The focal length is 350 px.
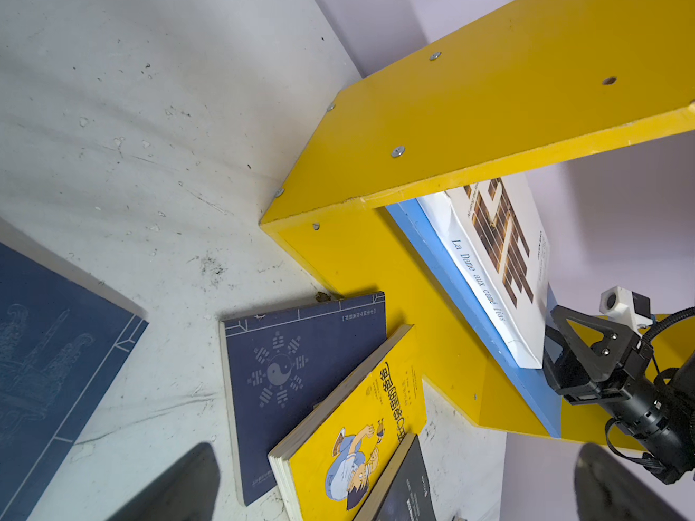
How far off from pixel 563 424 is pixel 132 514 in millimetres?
612

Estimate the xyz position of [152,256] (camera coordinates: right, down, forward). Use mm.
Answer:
(-130, -3, 268)

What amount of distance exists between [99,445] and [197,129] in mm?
210

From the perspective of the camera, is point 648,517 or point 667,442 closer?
point 648,517

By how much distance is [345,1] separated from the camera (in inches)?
17.29

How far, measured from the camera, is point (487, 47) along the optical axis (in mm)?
260

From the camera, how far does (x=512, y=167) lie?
0.180m

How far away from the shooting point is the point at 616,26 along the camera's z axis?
0.180 m

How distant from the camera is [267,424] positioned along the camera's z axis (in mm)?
304

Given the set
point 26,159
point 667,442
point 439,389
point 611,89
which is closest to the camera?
point 611,89

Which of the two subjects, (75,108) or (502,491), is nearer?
(75,108)

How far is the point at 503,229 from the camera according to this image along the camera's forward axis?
318mm

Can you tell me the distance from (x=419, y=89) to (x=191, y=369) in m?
0.268

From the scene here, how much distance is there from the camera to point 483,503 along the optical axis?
0.602 metres

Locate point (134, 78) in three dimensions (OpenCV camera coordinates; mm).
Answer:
(-143, -118, 272)

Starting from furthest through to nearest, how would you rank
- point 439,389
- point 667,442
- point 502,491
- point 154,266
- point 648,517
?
point 502,491 → point 439,389 → point 667,442 → point 154,266 → point 648,517

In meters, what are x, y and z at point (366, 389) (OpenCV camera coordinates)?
(0.021, 0.122, 0.360)

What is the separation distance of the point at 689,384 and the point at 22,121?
1.950 ft

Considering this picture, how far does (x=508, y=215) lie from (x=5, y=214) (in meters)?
0.357

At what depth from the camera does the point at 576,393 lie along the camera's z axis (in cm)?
37.2

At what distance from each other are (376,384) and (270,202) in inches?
7.89

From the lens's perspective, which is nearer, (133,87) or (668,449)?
(133,87)

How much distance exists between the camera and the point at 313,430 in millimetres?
306
